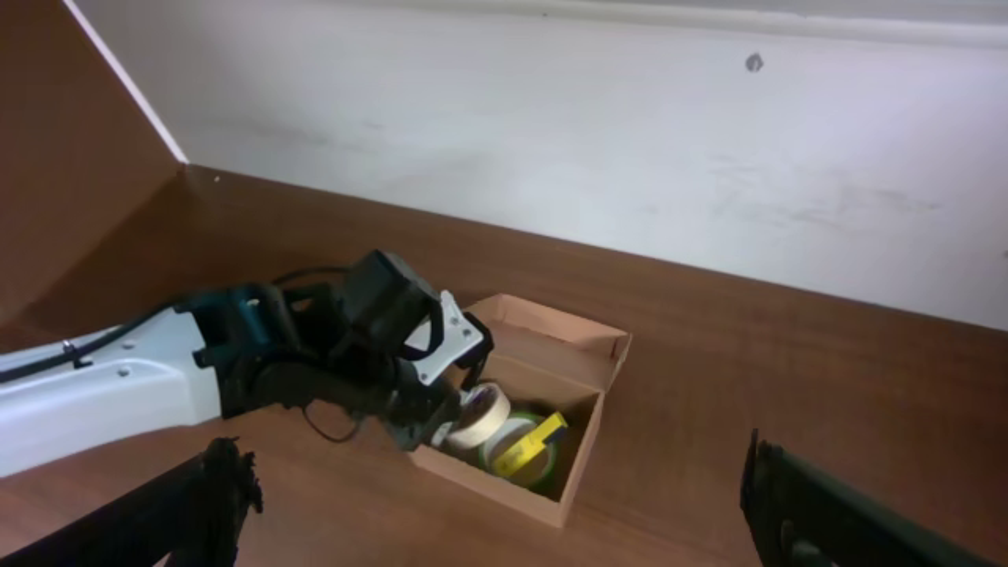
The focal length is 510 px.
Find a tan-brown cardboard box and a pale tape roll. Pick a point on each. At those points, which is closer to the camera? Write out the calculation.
Tan-brown cardboard box: at (558, 355), depth ≈ 68.9 cm
Pale tape roll: at (466, 435), depth ≈ 58.9 cm
Depths: 58.9 < 68.9
Closer: pale tape roll
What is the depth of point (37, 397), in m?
0.260
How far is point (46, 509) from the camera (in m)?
0.640
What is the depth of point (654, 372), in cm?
69.3
